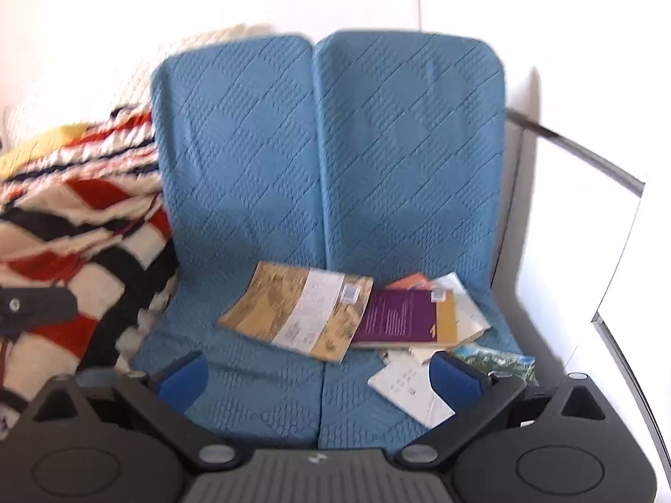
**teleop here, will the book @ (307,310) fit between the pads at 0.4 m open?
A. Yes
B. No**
A

